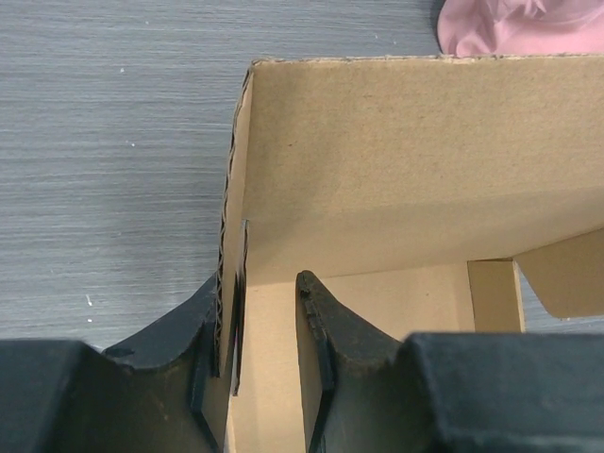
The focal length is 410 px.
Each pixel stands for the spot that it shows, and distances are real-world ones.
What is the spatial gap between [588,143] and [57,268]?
0.372 metres

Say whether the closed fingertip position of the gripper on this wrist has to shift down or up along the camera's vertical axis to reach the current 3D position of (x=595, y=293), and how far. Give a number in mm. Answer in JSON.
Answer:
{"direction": "down", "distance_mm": 28}

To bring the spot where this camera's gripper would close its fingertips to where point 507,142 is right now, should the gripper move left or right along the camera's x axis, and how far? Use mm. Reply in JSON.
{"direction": "right", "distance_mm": 79}

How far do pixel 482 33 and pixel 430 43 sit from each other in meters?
0.051

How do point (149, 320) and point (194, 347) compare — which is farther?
point (149, 320)

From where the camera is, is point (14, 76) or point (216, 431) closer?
point (216, 431)

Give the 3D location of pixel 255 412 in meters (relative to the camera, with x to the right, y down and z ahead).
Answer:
(-0.042, 0.164, 0.354)

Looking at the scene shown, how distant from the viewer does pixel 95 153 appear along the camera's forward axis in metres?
0.357

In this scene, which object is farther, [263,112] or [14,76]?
[14,76]

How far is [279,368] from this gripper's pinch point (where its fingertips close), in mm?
239

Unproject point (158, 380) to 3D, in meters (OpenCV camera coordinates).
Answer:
(-0.017, 0.018, 0.047)

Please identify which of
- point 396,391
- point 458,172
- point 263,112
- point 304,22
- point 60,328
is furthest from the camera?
point 304,22

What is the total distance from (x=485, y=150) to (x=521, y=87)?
3.1 cm

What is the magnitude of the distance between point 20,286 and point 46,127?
5.60 inches

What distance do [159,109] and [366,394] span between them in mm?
379

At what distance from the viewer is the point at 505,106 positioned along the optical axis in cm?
11.5

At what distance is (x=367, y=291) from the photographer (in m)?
0.386

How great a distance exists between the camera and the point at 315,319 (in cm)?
9.6

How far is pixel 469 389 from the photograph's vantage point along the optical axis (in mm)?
32

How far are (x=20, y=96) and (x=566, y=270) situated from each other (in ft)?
1.562

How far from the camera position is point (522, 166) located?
154 mm

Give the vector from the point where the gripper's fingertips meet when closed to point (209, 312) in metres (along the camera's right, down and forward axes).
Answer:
(-0.009, 0.002, -0.050)

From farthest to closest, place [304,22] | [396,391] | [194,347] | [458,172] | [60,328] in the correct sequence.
[304,22] → [60,328] → [458,172] → [194,347] → [396,391]

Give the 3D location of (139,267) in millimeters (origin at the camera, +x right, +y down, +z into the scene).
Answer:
(-147, 37, 356)

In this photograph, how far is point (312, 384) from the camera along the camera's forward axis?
0.297ft

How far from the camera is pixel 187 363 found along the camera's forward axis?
6.3 centimetres

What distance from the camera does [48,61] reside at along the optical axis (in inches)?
13.98
